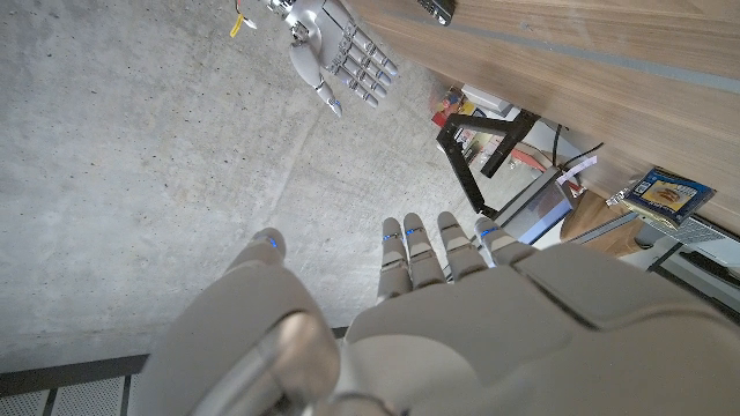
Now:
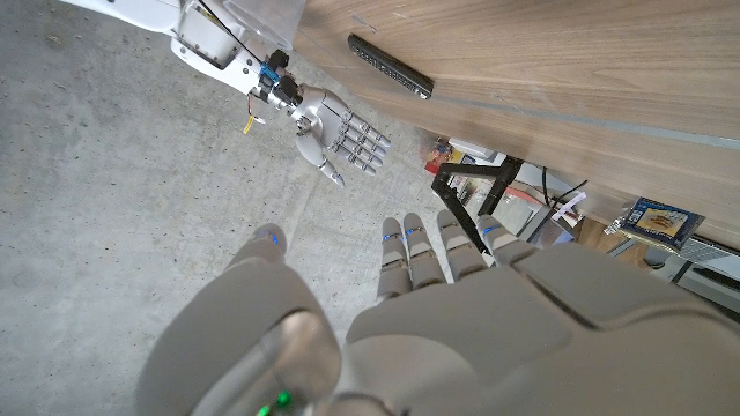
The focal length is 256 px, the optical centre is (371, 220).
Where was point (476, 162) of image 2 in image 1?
[488, 116]
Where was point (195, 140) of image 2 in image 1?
[185, 53]
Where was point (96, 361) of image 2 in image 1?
[90, 275]
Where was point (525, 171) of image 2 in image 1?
[537, 132]
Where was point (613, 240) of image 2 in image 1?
[611, 215]
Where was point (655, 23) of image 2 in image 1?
out of view
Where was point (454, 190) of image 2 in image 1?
[460, 145]
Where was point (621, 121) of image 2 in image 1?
[664, 64]
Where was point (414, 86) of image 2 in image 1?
[433, 6]
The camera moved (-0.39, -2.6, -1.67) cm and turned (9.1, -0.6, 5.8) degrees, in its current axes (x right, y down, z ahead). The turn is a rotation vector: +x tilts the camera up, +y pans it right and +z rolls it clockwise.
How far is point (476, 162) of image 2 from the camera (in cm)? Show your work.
In image 1: (488, 116)
Lens distortion: small, but non-square pixels can throw off triangulation
Estimated depth ≈ 101.8 cm
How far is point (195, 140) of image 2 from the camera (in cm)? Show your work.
In image 1: (185, 53)
Lens distortion: small, but non-square pixels can throw off triangulation
Estimated depth ≈ 74.1 cm
